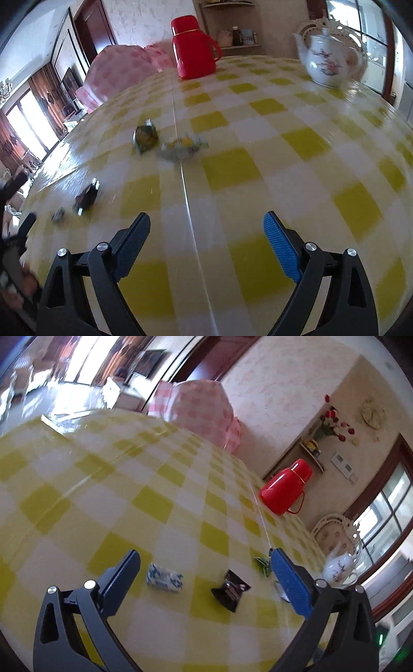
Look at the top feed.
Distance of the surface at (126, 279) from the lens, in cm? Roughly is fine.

11 cm

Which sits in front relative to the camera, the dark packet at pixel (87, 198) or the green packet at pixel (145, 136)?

The dark packet

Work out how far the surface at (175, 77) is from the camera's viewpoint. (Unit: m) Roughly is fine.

0.54 m

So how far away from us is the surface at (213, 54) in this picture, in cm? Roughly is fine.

43 cm

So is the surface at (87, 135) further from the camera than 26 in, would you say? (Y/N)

N

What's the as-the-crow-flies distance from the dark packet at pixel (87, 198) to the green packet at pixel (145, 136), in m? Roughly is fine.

0.12 m

